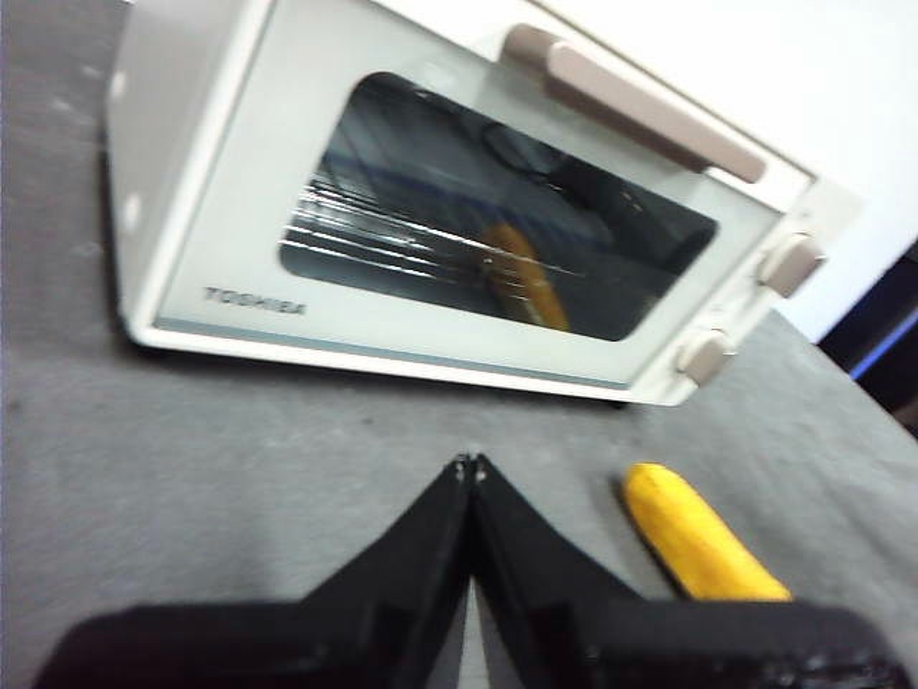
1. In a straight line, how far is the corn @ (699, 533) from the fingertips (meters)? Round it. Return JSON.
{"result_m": 0.26}
